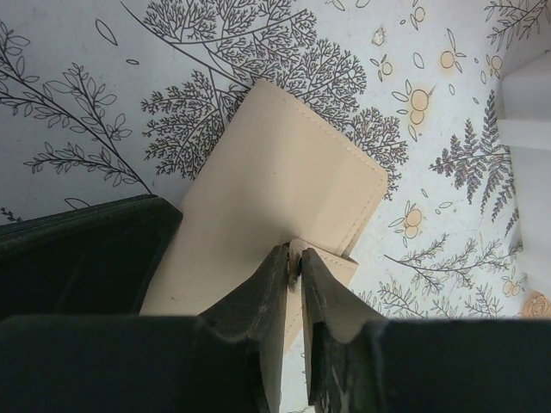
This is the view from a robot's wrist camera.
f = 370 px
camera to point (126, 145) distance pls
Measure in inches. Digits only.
5.3

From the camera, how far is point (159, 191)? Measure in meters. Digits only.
0.144

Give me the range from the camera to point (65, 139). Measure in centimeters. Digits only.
12.9

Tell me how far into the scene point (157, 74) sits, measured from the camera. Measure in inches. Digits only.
5.3

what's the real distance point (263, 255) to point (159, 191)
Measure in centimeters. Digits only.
4.7

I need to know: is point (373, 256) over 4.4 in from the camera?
yep

